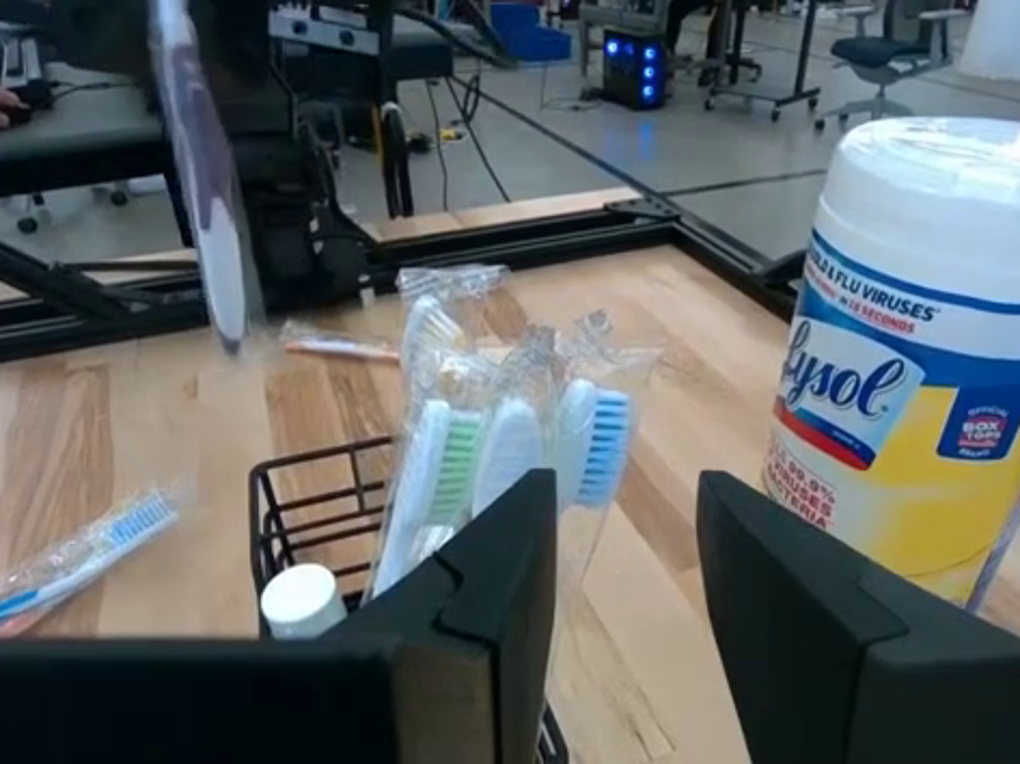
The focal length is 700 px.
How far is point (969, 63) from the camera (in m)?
5.27
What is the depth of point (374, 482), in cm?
41.4
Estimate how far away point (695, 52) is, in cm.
533.3
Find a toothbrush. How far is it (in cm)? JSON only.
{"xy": [596, 408], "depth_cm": 15.5}
